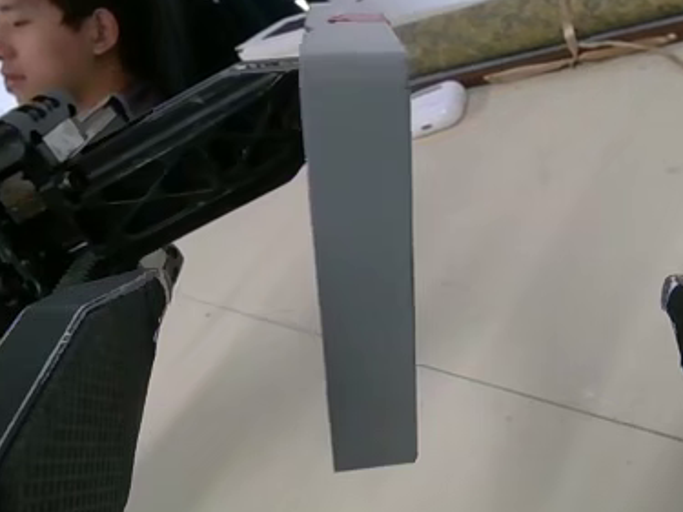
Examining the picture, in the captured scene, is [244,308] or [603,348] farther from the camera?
[244,308]

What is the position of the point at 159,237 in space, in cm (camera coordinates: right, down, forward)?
(-4.1, -0.4, 16.4)

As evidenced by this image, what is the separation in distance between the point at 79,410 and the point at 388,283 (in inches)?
1.71

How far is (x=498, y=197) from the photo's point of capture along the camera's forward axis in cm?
42.0

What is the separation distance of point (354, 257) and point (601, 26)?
0.445 m

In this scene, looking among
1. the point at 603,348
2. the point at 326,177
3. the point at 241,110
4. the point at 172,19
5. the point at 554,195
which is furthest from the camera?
the point at 172,19

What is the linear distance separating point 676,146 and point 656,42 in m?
0.110

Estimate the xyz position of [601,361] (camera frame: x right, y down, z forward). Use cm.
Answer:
(10.9, 4.4, 29.6)

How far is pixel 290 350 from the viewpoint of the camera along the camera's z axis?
0.424m

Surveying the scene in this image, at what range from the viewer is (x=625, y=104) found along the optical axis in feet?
1.375

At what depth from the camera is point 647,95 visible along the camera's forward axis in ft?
1.357

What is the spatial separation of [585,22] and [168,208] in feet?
1.336

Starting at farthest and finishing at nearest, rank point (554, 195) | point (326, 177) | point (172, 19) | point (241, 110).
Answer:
point (172, 19)
point (554, 195)
point (241, 110)
point (326, 177)

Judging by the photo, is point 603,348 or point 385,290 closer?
point 385,290

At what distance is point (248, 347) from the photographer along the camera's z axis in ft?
1.476

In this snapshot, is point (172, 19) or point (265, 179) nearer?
point (265, 179)

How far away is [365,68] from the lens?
0.093m

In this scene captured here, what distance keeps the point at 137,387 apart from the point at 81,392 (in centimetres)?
2.2

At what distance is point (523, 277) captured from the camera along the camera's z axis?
1.174 ft

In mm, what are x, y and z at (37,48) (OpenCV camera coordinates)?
(-407, -278, 982)

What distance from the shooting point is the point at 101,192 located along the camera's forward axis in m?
0.155

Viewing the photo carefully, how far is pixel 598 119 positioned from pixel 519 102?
0.245ft

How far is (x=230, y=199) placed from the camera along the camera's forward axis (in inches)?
6.31
